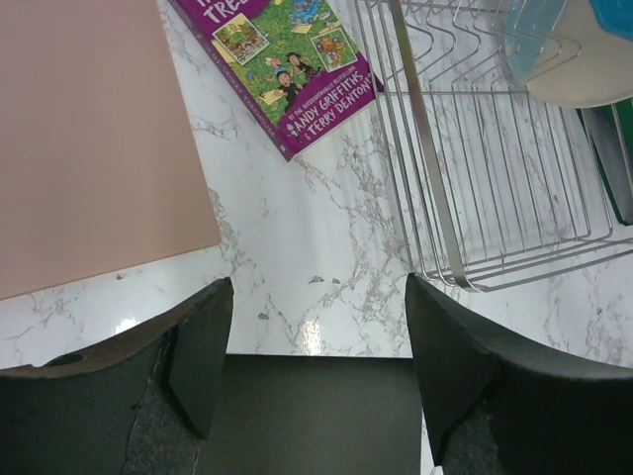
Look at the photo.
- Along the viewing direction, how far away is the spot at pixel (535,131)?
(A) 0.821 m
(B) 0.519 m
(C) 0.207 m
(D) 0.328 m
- B
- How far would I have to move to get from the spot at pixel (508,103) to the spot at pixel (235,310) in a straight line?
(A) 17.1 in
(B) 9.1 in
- A
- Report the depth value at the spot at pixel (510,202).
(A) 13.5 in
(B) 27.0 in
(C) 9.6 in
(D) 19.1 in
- D
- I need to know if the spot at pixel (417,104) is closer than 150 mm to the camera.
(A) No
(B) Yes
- A
